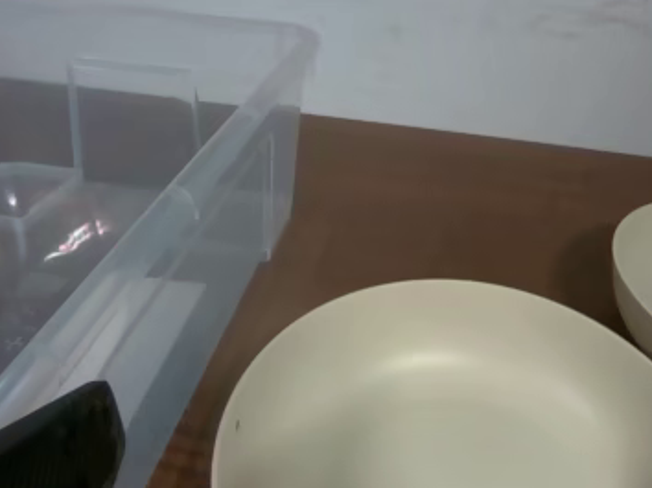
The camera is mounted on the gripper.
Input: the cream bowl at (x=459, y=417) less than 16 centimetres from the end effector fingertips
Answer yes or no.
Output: No.
